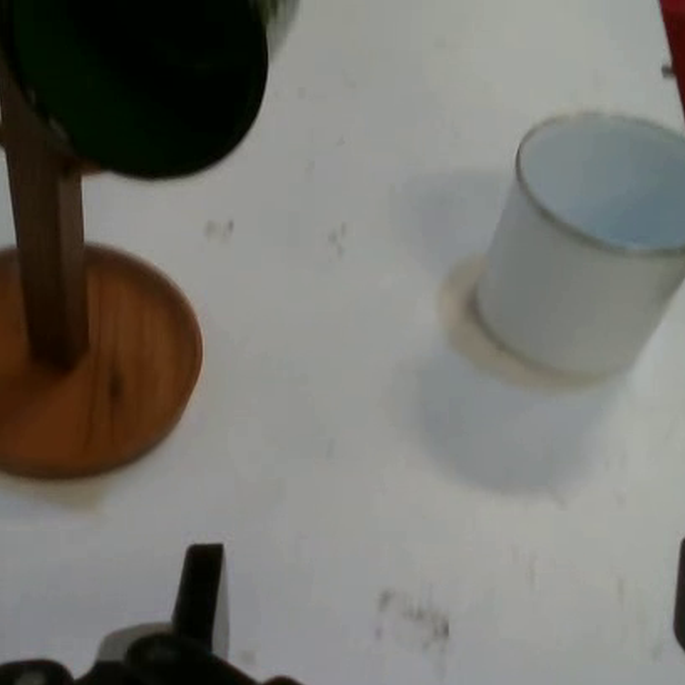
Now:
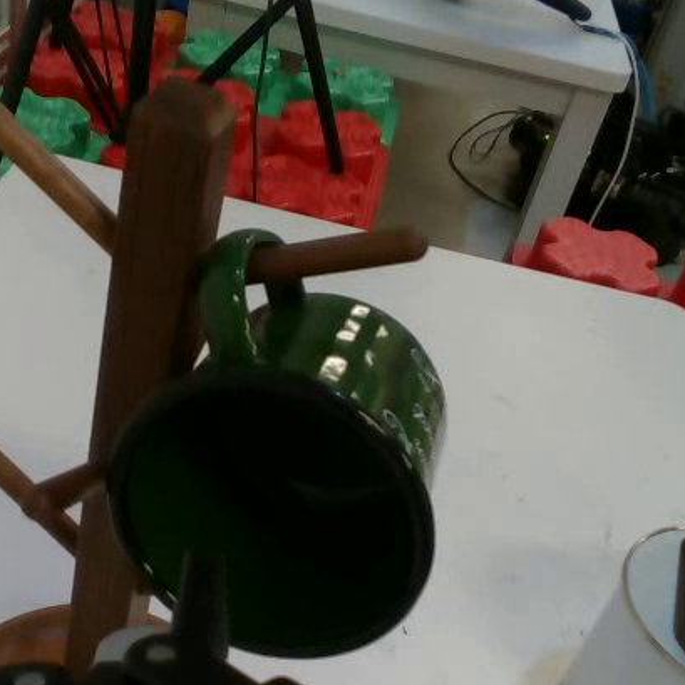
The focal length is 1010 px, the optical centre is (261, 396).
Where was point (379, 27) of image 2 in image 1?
out of view
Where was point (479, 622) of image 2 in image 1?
[407, 239]
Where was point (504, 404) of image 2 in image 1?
[444, 51]
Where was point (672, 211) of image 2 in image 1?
out of view
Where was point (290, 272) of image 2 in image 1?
out of view
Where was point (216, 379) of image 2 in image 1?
out of view
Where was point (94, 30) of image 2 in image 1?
out of view
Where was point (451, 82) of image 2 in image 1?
out of view
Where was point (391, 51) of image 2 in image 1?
out of view
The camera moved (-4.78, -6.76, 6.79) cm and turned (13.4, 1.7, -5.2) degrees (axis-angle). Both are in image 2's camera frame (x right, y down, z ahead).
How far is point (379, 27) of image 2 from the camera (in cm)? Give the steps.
In image 1: out of view, so can't triangulate
Depth ≈ 131.7 cm
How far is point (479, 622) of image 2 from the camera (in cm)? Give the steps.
In image 1: (407, 239)
Lens distortion: small
With the camera's turn undone = (407, 239) rotated by (-13.4, -1.7, 5.2) degrees = (378, 489)
Shift in y = 489 − 622 = -133 px
Pixels from centre = 489 − 396 = 93 px
Depth = (focal length × move down − pixels from centre × move ahead) ÷ shift = (1010 × (-6.76) − 93 × 6.79) ÷ (-133) = (-6827.6 − 631.47) ÷ (-133) = -7459.07 ÷ (-133) = 56.1 cm
